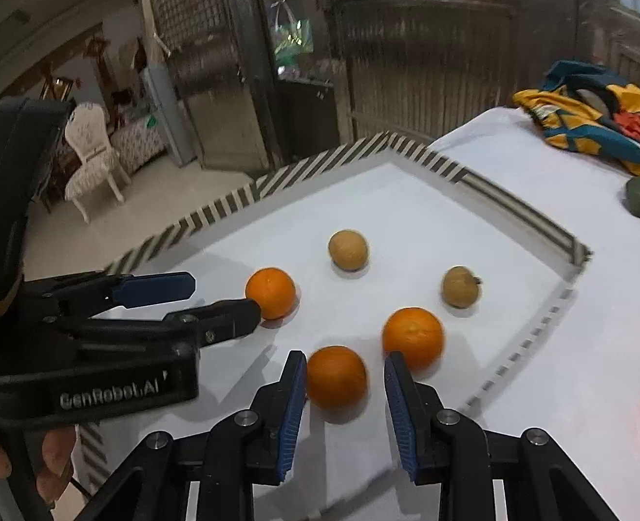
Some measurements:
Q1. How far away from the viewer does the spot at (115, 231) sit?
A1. 199.0 centimeters

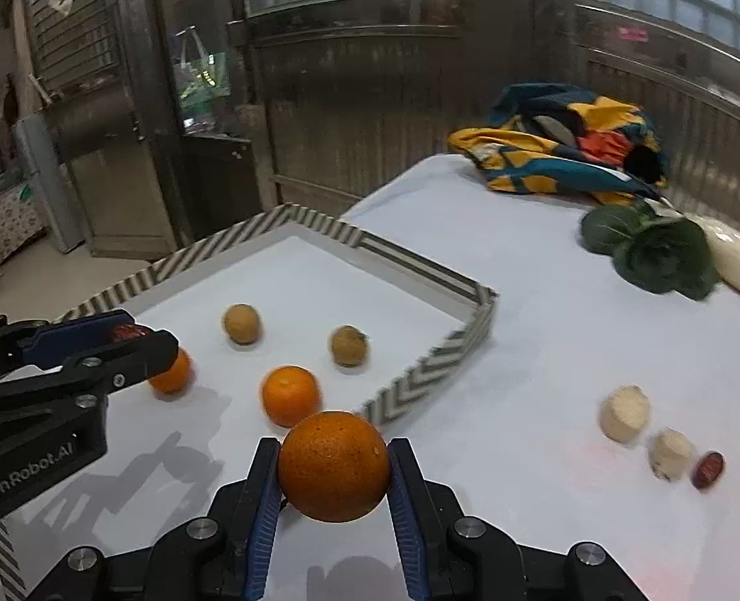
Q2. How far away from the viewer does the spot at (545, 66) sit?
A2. 54.9 centimeters

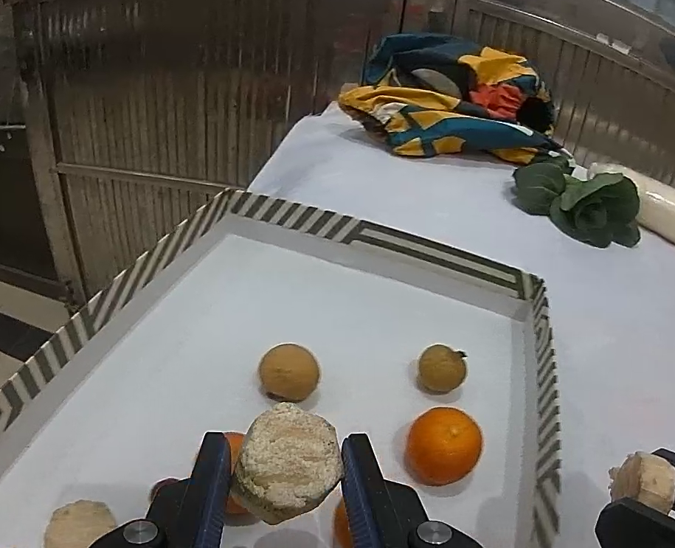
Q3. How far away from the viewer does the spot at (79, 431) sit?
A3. 17.3 centimeters

